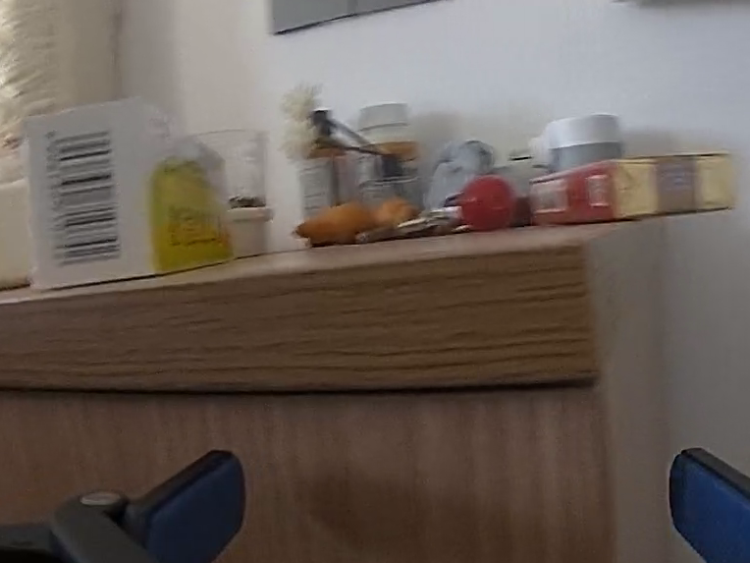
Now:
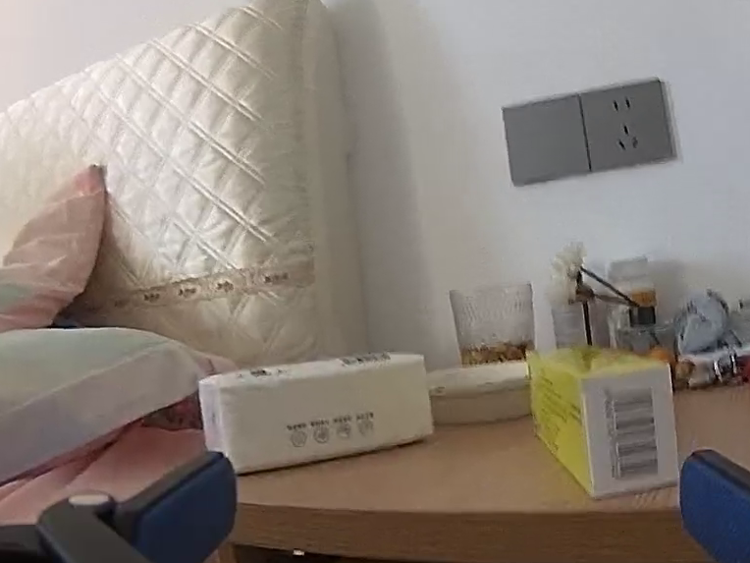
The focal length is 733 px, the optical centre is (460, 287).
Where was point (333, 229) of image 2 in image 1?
[84, 89]
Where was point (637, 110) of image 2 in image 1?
out of view
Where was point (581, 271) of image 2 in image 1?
[326, 120]
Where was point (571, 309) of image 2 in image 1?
[316, 163]
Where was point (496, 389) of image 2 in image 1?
hidden
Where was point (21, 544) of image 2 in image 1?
on the gripper
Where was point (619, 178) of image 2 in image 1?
[386, 20]
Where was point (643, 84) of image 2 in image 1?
out of view
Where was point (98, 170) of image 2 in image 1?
out of view
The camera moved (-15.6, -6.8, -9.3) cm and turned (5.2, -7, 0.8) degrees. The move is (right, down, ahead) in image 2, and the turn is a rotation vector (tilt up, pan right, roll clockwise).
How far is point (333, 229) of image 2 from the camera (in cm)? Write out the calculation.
Same point in image 1: (84, 89)
Lens distortion: too large to triangulate
Estimated depth: about 78.9 cm
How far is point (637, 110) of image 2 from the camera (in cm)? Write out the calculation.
Same point in image 1: out of view, so can't triangulate
Estimated depth: about 72.6 cm
